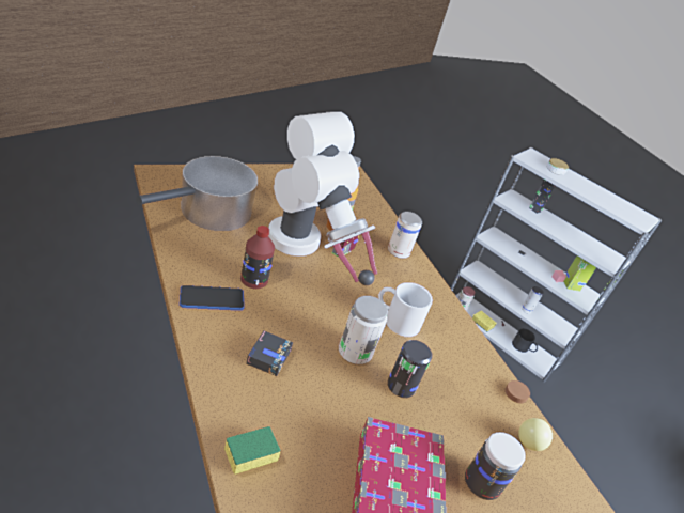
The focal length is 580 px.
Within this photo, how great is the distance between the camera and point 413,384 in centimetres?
122.7

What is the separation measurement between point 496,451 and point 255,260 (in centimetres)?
67.0

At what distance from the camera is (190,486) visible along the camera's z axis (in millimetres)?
1959

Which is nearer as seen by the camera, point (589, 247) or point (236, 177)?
point (236, 177)

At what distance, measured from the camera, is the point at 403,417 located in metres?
1.218

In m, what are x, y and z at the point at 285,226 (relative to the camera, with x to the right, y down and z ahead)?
(-0.150, -0.081, 1.541)

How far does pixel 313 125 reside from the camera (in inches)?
52.38

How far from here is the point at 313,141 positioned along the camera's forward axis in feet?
4.361

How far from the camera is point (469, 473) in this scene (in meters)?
1.112

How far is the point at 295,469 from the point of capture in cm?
106.7

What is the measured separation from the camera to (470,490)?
111.1cm

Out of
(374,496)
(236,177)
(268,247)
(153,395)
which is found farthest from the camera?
(153,395)

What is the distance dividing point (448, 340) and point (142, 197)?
2.674 feet

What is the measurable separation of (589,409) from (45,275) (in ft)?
8.316

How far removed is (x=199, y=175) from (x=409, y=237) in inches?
24.45

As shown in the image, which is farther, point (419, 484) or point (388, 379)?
point (388, 379)

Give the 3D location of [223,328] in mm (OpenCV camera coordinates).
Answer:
(-264, 162, 1294)
